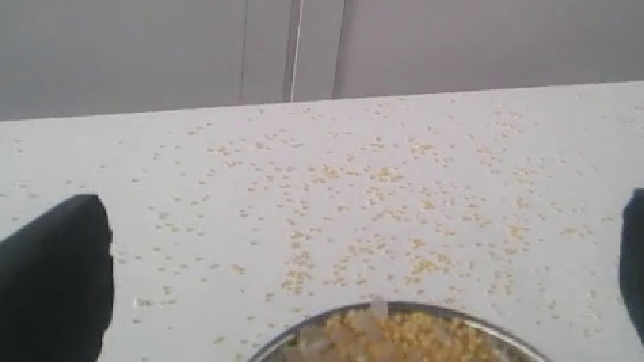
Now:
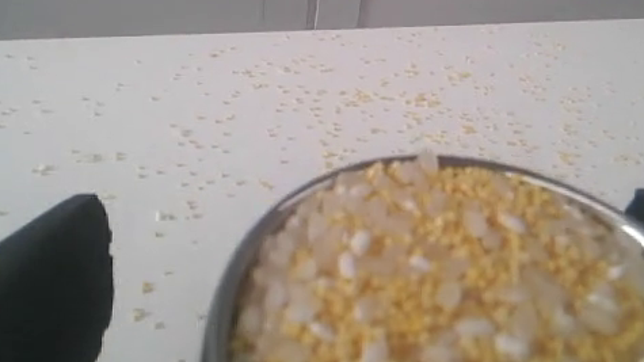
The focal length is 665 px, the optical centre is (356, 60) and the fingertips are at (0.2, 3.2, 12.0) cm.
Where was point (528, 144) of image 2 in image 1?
[481, 218]
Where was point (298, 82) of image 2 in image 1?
[270, 158]
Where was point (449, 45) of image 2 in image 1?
[413, 116]
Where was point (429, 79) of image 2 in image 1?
[392, 152]
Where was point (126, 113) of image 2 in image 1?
[107, 195]
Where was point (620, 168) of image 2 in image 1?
[565, 241]
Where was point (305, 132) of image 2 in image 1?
[275, 211]
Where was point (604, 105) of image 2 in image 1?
[554, 176]
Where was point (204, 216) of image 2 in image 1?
[178, 301]
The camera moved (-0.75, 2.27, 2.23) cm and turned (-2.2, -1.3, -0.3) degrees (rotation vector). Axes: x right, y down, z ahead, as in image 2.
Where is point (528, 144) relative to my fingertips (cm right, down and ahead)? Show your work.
In image 1: (481, 218)
Lens distortion: small
With the camera's turn undone = (481, 218) rotated by (2.2, 1.3, 0.3) degrees = (495, 193)
Disparity in y = 193 - 144 = 49 px
Pixels from centre = 193 - 60 = 133 px
Depth = (focal length * move down - pixels from centre * move ahead) / disparity = (665 * 2.27 - 133 * 2.23) / 49 = (1509.55 - 296.59) / 49 = 1212.96 / 49 = 24.8 cm
Right of the camera = (x - centre x) * depth / focal length = (528 - 356) * 24.8 / 665 = 6.4 cm
Down from the camera = (y - centre y) * depth / focal length = (144 - 60) * 24.8 / 665 = 3.1 cm
From the fingertips = (right, down, depth) - fingertips = (6.4, 3.1, 24.8) - (0.2, 3.2, 12.0) = (6.2, -0.1, 12.8) cm
Between the fingers? no
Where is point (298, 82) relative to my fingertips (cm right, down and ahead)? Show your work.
In image 1: (270, 158)
Lens distortion: small
With the camera's turn undone = (270, 158) rotated by (2.2, 1.3, 0.3) degrees = (285, 131)
Disparity in y = 131 - 82 = 49 px
Pixels from centre = 131 - 60 = 71 px
Depth = (focal length * move down - pixels from centre * move ahead) / disparity = (665 * 2.27 - 71 * 2.23) / 49 = (1509.55 - 158.33) / 49 = 1351.22 / 49 = 27.6 cm
Right of the camera = (x - centre x) * depth / focal length = (298 - 356) * 27.6 / 665 = -2.4 cm
Down from the camera = (y - centre y) * depth / focal length = (82 - 60) * 27.6 / 665 = 0.9 cm
From the fingertips = (right, down, depth) - fingertips = (-2.4, 0.9, 27.6) - (0.2, 3.2, 12.0) = (-2.6, -2.3, 15.6) cm
Between the fingers? no
